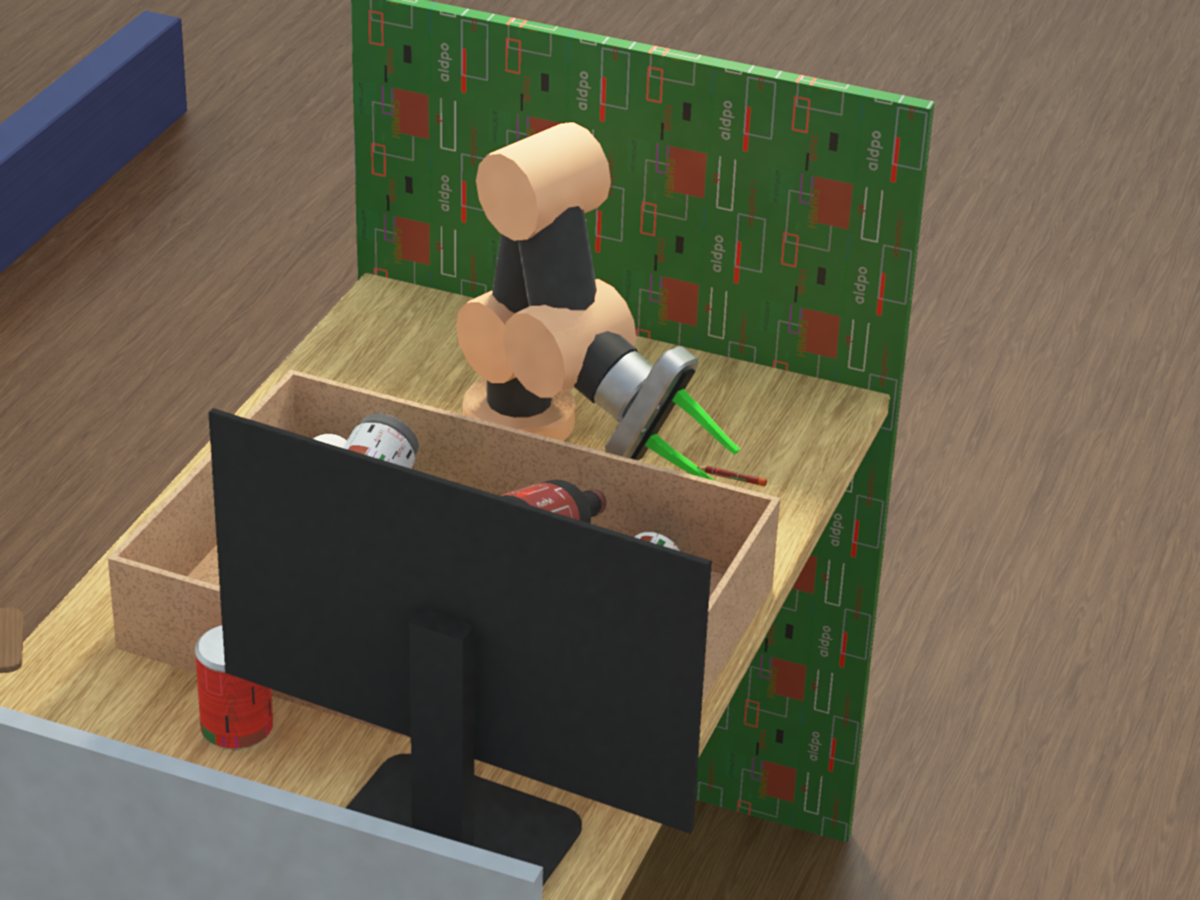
Does the camera see the spot at [194, 115] at a greater distance than the monitor located at [462, 638]? Write 1 for yes and 0 for no.

1

What's the depth of the spot at [617, 718] in this frame, in feet? Number only.

8

Between the can located at [229, 699] and the monitor located at [462, 638], what's the distance, in feet? Number only.

1

how far between the pen located at [734, 475] and the spot at [533, 304]
(Unit: feet) Number only.

1

What's the camera's distance to the can located at [229, 699], in feet? Number only.

9

For the spot at [587, 701] and the spot at [533, 304], which is farther from the camera?

spot at [533, 304]

Need depth of the pen located at [734, 475] from the camera. (Unit: feet) Number only.

10

Please determine how far apart the spot at [587, 701] and the spot at [704, 494] are. (Unit: feet) Number only.

2

